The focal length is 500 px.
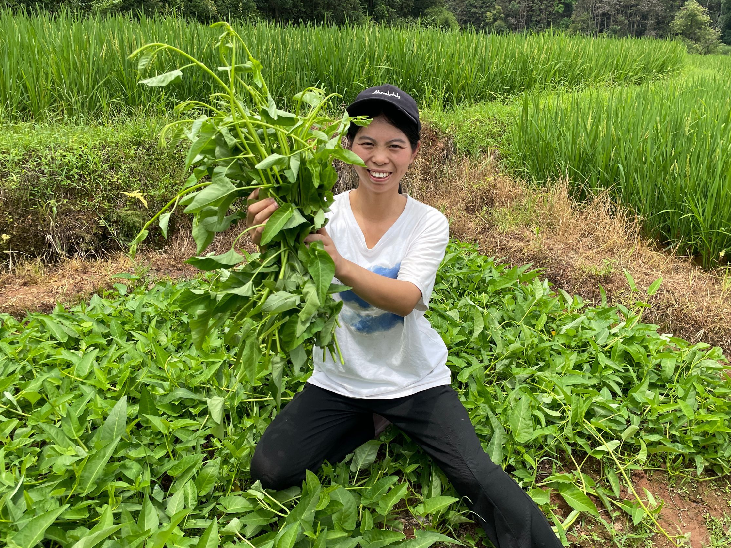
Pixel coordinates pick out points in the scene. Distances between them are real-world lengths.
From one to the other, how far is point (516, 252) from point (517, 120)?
1.81m

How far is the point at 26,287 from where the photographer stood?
2.99 metres

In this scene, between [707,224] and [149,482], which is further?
[707,224]

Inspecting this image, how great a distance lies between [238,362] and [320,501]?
0.52 m

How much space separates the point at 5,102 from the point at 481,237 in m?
3.77

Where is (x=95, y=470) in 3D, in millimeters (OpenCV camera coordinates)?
(-785, 574, 1471)

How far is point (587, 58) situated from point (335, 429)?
832cm

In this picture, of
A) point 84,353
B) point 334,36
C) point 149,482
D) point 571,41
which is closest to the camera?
point 149,482

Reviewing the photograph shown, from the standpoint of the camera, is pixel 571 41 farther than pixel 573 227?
Yes

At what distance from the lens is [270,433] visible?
5.31ft

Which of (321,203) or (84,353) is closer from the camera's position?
(321,203)

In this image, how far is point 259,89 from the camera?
1293 millimetres

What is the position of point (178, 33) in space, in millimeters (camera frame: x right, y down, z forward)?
(-1853, -2381, 4929)

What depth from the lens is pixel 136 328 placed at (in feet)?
7.90

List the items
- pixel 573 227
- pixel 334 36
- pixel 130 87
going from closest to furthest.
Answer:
pixel 573 227 < pixel 130 87 < pixel 334 36

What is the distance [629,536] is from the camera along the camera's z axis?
160 cm

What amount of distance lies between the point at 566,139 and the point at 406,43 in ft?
9.05

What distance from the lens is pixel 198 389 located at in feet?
6.56

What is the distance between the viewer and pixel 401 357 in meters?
1.63

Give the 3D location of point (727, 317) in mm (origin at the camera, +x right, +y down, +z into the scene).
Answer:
(1983, 238, 2666)

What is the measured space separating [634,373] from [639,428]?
28 cm

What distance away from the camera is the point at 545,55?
7.26 meters

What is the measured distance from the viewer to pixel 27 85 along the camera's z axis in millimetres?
3870
